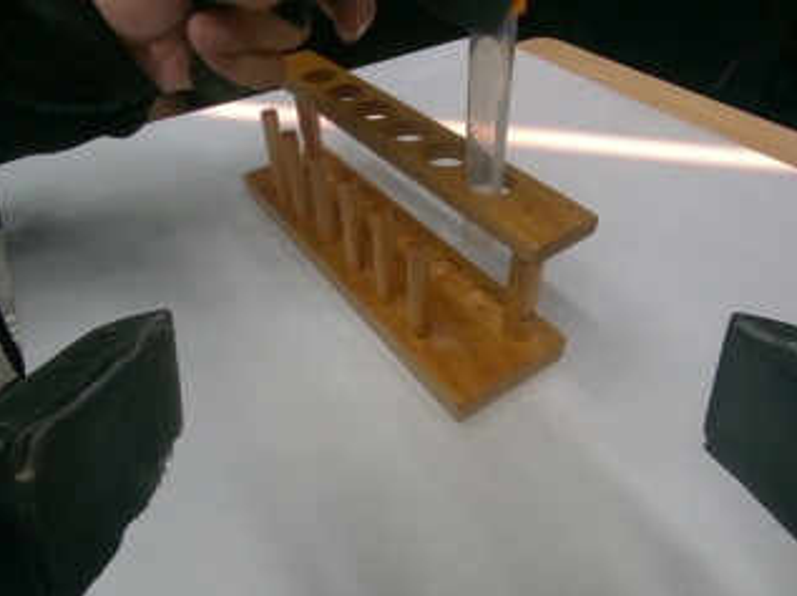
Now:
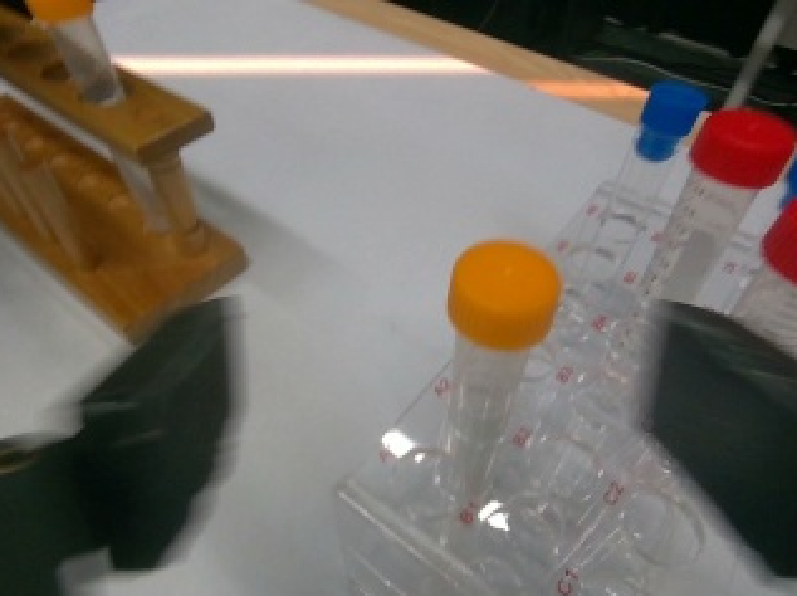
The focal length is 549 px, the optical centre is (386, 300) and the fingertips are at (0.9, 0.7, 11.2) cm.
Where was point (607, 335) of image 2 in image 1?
out of view
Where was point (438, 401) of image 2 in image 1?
out of view
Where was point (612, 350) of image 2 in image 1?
out of view
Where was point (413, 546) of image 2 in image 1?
out of view
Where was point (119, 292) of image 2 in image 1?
[452, 366]
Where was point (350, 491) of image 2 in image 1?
out of view
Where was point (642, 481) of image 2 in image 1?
out of view
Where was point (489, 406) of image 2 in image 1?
out of view
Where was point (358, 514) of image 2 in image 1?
out of view
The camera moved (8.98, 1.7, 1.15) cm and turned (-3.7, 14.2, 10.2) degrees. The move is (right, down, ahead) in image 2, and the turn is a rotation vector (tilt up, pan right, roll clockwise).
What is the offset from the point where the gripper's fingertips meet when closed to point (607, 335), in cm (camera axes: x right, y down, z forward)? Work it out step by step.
In image 1: out of view, so can't triangulate
Depth ≈ 16.2 cm
Right of the camera = (x − centre x) × depth ÷ focal length = (607 − 386) × 16.2 ÷ 549 = 6.5 cm
Down from the camera = (y − centre y) × depth ÷ focal length = (335 − 300) × 16.2 ÷ 549 = 1.0 cm
Offset = (right, down, depth) − fingertips = (6.5, 1.0, 16.2) − (0.9, 0.7, 11.2) = (5.6, 0.3, 5.0) cm
Would closing now pinch that exact spot? no
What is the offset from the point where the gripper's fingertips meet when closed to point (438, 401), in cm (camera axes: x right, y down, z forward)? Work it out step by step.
In image 1: out of view, so can't triangulate
Depth ≈ 14.5 cm
Right of the camera = (x − centre x) × depth ÷ focal length = (438 − 386) × 14.5 ÷ 549 = 1.4 cm
Down from the camera = (y − centre y) × depth ÷ focal length = (401 − 300) × 14.5 ÷ 549 = 2.7 cm
Offset = (right, down, depth) − fingertips = (1.4, 2.7, 14.5) − (0.9, 0.7, 11.2) = (0.5, 2.0, 3.3) cm
Would closing now pinch that exact spot? no
